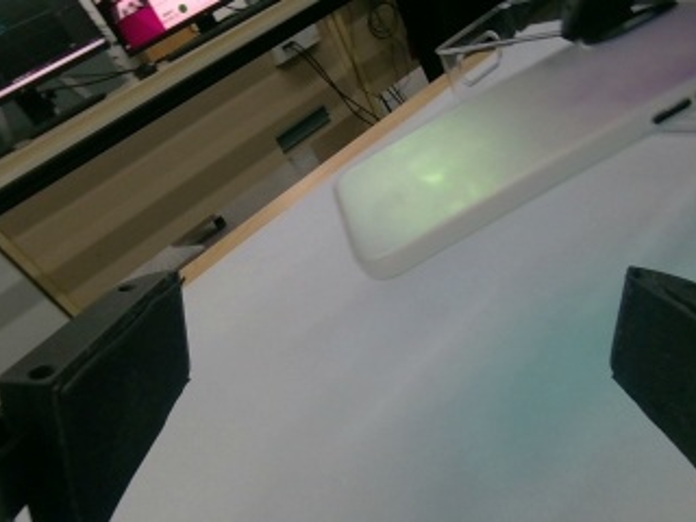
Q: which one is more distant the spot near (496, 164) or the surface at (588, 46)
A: The surface at (588, 46)
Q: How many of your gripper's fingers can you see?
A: I can see two of my gripper's fingers.
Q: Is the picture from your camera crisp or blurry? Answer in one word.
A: Blurry
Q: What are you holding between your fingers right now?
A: I'm not holding anything; my gripper is open and empty.
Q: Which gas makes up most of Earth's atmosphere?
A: Nitrogen
